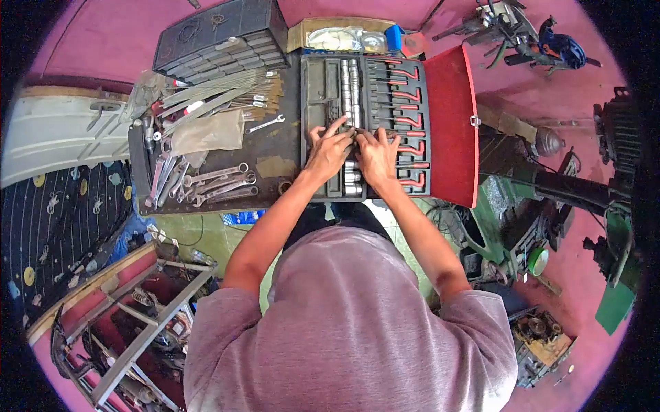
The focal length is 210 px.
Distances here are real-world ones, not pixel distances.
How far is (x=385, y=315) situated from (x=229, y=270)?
0.278m

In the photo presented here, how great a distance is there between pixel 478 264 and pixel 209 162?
5.862 ft

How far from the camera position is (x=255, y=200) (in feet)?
1.824

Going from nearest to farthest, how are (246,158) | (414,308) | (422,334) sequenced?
(422,334), (414,308), (246,158)

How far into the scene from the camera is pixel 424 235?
1.200 ft

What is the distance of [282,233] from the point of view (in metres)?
0.401

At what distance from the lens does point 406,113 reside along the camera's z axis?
464 millimetres

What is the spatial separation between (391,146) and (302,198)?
218 millimetres

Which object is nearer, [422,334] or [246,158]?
[422,334]

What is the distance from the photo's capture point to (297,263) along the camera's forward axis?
37.7cm

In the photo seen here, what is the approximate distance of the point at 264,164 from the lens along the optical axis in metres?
0.529

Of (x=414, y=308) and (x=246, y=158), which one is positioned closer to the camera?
(x=414, y=308)

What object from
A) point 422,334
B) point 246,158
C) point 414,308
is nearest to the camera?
point 422,334

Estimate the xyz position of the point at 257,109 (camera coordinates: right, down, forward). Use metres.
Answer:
(-0.173, -0.251, 0.487)

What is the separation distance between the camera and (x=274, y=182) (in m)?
0.544

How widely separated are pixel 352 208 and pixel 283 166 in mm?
434

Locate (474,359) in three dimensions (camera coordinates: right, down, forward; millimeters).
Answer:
(154, 156, 131)

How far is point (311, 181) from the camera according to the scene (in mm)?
451

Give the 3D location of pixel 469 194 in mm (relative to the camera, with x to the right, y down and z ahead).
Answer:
(312, -28, 380)

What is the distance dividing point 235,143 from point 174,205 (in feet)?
0.992

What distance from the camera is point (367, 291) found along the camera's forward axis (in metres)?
0.250

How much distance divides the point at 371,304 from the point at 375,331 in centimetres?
3.9
